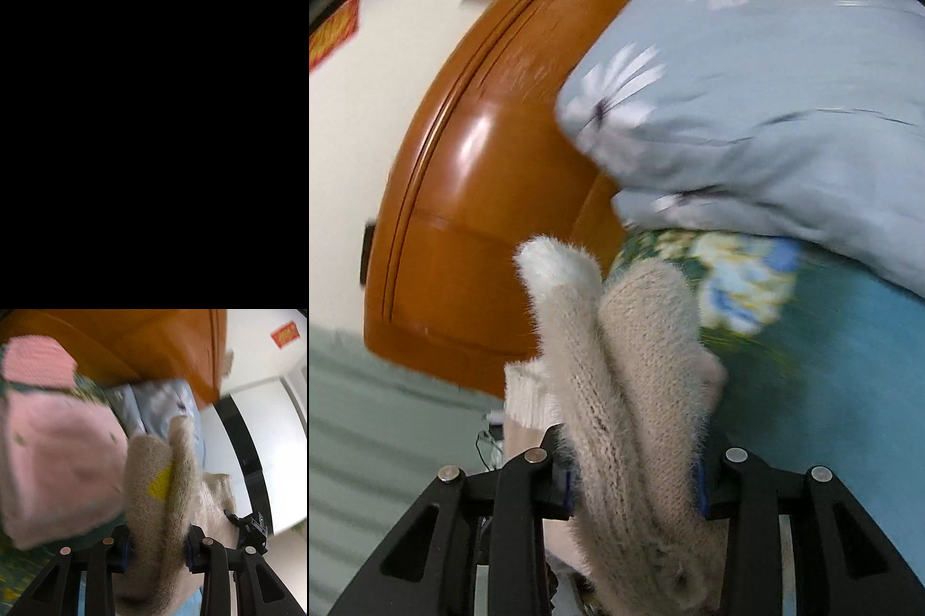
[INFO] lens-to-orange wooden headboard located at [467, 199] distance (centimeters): 55
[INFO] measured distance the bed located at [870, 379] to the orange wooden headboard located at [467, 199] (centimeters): 72
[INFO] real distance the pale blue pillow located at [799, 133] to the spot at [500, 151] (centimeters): 57
